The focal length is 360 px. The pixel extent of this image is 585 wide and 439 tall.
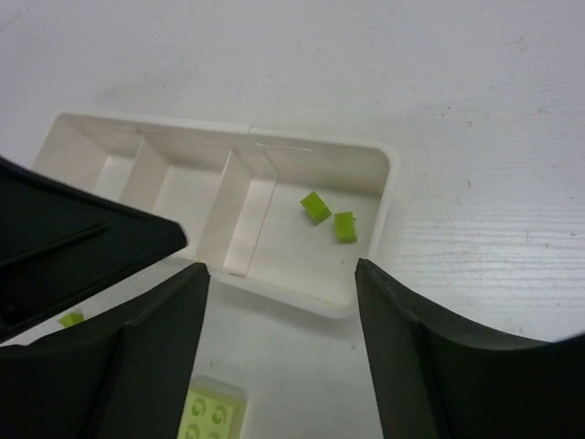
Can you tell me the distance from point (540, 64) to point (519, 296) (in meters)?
0.159

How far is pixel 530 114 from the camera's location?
0.236 meters

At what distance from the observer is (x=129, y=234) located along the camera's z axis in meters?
0.159

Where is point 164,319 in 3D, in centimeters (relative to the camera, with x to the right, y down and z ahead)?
(-3.6, 2.7, 9.9)

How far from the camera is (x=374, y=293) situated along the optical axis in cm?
11.5

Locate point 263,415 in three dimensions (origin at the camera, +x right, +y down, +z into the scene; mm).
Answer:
(-20, 129, 239)

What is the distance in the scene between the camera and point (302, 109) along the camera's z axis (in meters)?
0.299

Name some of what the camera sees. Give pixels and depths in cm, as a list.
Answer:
- green brick (208, 412): 23.1 cm

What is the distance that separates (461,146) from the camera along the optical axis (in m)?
0.246

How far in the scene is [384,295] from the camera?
0.338 ft

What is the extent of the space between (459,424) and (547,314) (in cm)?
18.2

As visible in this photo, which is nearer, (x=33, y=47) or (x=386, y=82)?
(x=386, y=82)

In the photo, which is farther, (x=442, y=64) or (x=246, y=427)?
(x=442, y=64)

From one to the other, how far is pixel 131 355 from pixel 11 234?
0.090 metres

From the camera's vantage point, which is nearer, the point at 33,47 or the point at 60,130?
the point at 60,130

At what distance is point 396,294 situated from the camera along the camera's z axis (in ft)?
0.339

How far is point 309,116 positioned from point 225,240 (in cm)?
12.0

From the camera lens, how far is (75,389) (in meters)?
0.060
